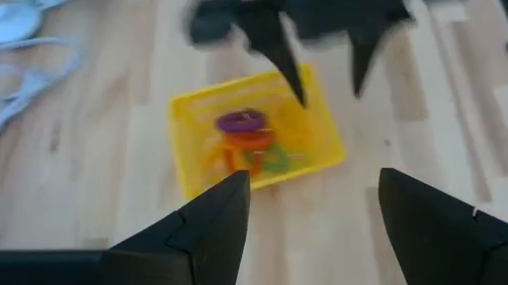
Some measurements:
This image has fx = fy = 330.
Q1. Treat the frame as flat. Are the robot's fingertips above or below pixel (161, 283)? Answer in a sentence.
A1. The robot's fingertips appear above pixel (161, 283) in the frame.

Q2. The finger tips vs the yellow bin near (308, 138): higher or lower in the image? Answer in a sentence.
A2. In the image, the finger tips appear lower than the yellow bin near (308, 138).

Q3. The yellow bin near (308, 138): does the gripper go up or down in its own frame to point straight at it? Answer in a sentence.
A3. In the gripper's frame, the vertical direction toward the yellow bin near (308, 138) is down.

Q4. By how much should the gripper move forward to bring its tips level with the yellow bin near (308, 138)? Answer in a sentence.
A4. Counting only the direction the gripper points, the yellow bin near (308, 138) is ahead of the jaw tips by 24.2 centimetres.

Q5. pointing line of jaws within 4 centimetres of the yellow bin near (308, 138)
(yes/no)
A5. no

